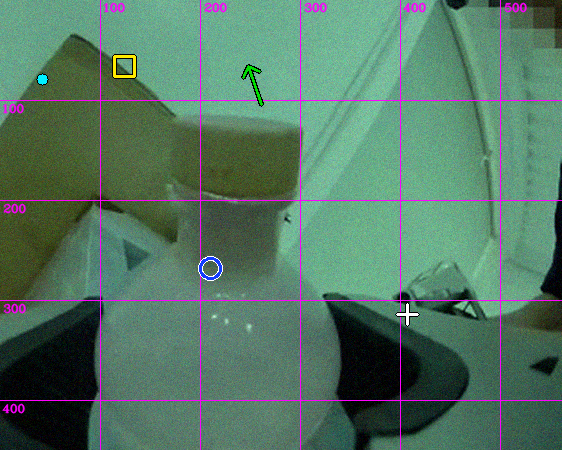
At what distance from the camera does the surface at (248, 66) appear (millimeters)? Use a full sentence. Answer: The camera sees the surface at (248, 66) at a depth of 515mm.
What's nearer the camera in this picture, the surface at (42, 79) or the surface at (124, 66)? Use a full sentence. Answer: For the surface at (42, 79) versus the surface at (124, 66), closer to the camera is the surface at (42, 79).
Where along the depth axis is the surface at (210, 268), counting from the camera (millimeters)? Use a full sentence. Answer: Looking through the camera, the surface at (210, 268) is about 60mm away.
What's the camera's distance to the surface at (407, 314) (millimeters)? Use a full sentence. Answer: From the lens, the surface at (407, 314) is about 70mm away.
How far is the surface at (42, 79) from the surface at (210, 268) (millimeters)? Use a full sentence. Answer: The segment joining the surface at (42, 79) and the surface at (210, 268) has a length of 483mm.
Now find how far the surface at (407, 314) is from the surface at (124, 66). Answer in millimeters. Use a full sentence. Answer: The surface at (124, 66) and the surface at (407, 314) sit about 513mm from each other.
